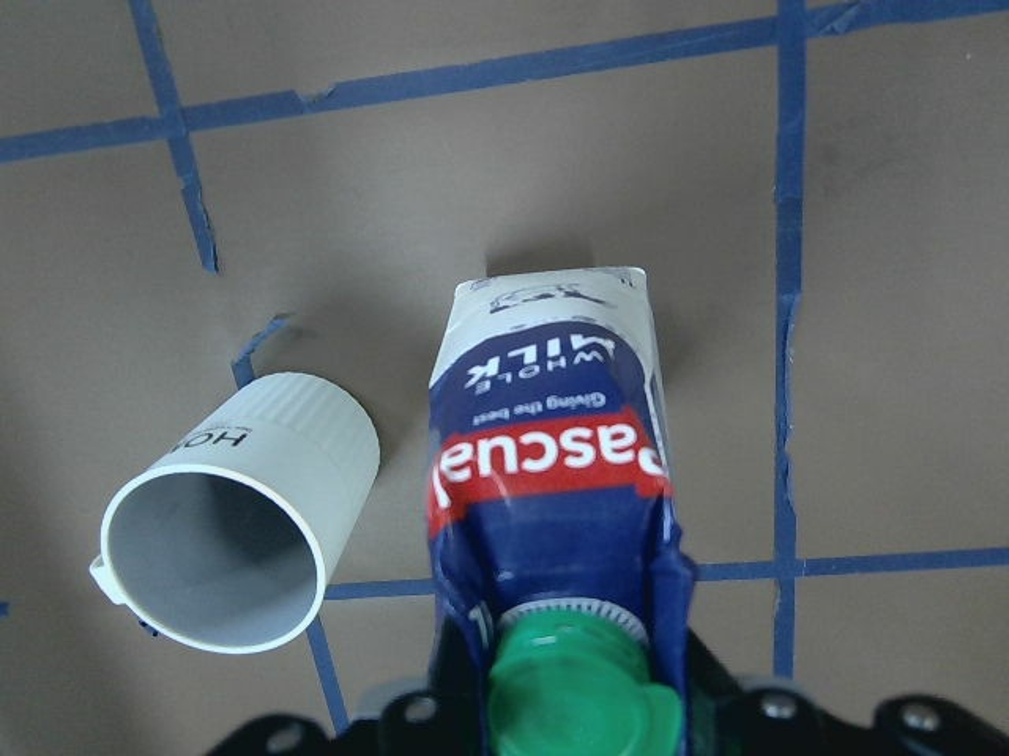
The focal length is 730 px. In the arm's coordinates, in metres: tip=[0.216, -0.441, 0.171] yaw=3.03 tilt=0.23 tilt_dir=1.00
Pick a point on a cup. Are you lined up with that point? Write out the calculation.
Cup: pixel (223, 539)
Spot straight below the gripper: (575, 381)
Error right in the image ≈ -0.156 m
Error up in the image ≈ -0.063 m
Image right, in the arm's axes = (cos(yaw), sin(yaw)) = (cos(3.03), sin(3.03)) = (-0.994, 0.111)
Image up, in the arm's axes = (-sin(yaw), cos(yaw)) = (-0.111, -0.994)
Move = error right * image right + error up * image up = -0.156 * (-0.994, 0.111) + (-0.063) * (-0.111, -0.994) = (0.162, 0.045) m
Goal = tip + move = (0.216, -0.441) + (0.162, 0.045) = (0.378, -0.396) m
Distance to move = sqrt(0.162^2 + 0.045^2) = 0.168 m
Lined up (within 0.02 m)? 0.168 >= 0.02, so no
